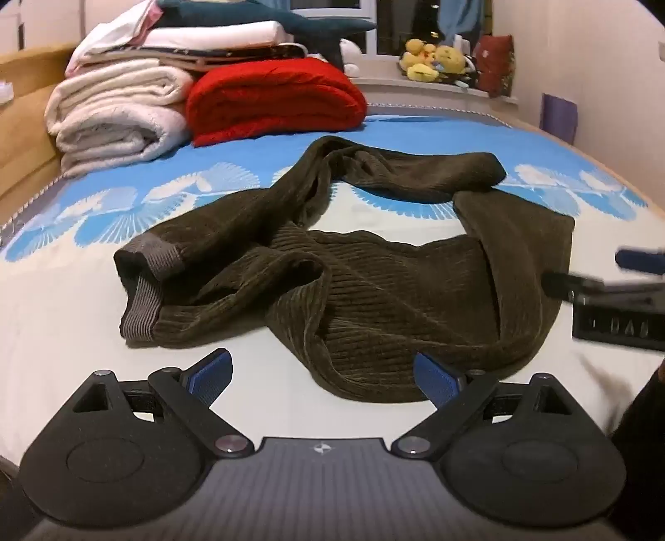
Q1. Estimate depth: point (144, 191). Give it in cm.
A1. It's about 66.4cm away.

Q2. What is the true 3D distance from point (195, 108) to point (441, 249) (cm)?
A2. Around 84.5cm, point to point.

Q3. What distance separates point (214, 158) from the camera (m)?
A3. Its depth is about 0.766m.

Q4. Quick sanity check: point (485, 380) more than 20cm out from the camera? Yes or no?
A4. no

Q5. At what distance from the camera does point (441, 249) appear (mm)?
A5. Approximately 358mm.

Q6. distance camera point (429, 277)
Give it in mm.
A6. Around 329mm.

